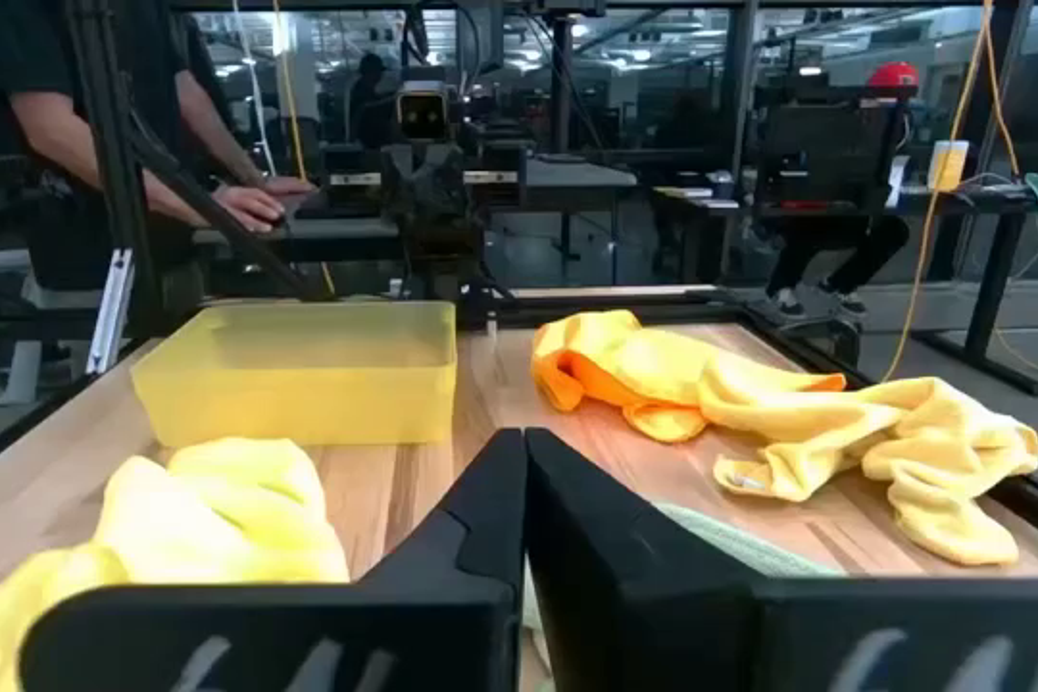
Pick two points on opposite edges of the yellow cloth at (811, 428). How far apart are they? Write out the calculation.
Actual span ≈ 37.8 cm
Endpoints: (534, 341), (993, 485)
Span in the image = √((993 - 534)² + (485 - 341)²) = 481 px
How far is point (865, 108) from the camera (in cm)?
227.2
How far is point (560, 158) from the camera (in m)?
1.44
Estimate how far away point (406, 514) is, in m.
0.41
